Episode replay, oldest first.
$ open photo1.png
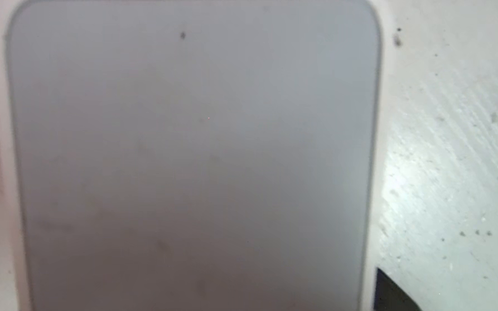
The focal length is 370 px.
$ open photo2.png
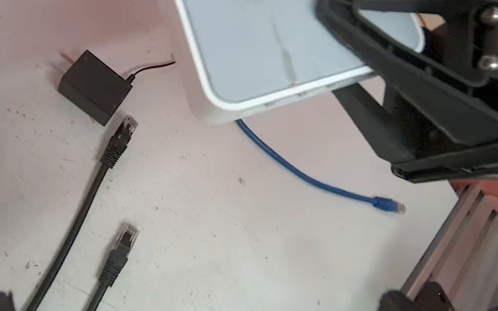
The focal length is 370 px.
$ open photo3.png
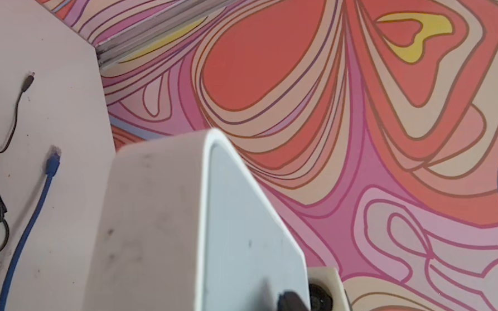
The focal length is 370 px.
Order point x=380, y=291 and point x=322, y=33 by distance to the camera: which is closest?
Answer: Point x=380, y=291
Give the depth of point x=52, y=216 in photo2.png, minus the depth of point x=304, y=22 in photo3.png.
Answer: -16.1 inches
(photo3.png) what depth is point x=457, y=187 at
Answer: 22.7 inches
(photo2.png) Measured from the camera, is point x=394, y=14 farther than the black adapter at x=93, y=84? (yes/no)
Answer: No
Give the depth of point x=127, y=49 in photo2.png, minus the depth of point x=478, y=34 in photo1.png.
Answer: 7.8 inches
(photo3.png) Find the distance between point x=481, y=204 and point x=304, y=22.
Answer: 14.5 inches
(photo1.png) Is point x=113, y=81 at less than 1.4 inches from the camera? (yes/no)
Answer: No
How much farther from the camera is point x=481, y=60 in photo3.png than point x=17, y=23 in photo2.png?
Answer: 12.5 inches
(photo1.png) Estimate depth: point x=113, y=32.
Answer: 2.4 inches
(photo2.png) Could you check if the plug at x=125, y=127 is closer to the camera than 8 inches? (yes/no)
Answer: No
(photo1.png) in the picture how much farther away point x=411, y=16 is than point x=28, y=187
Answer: 2.6 inches
